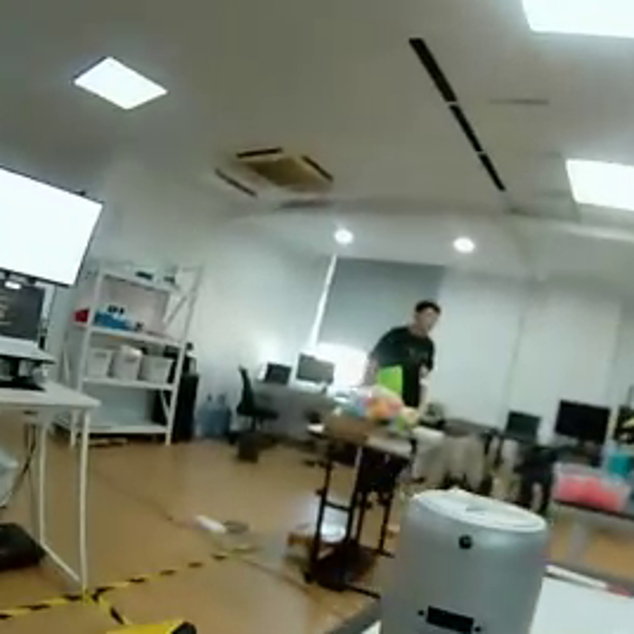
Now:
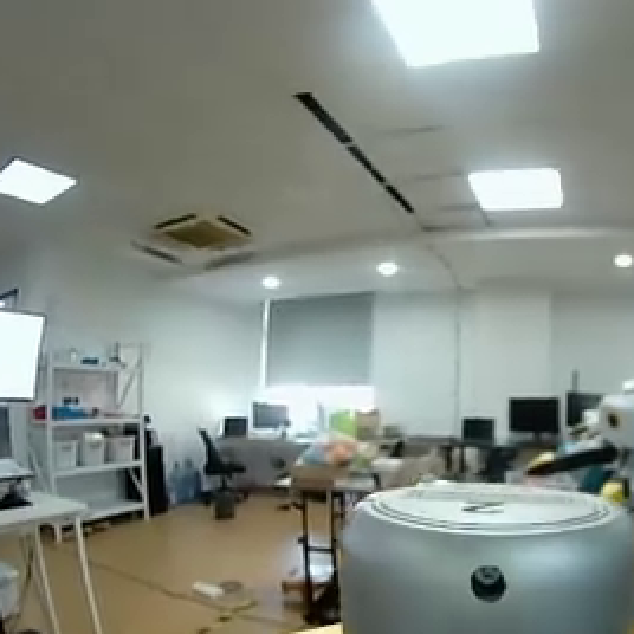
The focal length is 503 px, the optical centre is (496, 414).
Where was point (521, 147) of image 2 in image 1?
[626, 142]
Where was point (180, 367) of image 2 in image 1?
[235, 304]
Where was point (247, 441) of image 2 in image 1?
[286, 389]
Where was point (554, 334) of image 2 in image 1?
[618, 344]
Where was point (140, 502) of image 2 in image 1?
[164, 426]
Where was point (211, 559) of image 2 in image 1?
[222, 496]
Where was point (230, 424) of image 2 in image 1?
[273, 370]
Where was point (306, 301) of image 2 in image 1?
[374, 263]
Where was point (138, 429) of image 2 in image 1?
[178, 353]
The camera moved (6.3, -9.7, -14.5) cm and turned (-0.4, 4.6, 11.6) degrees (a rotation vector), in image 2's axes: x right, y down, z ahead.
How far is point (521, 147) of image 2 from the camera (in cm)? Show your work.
Same point in image 1: (626, 142)
Lens distortion: too large to triangulate
Depth ≈ 272.7 cm
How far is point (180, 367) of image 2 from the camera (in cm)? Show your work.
Same point in image 1: (235, 304)
Lens distortion: too large to triangulate
Depth ≈ 470.0 cm
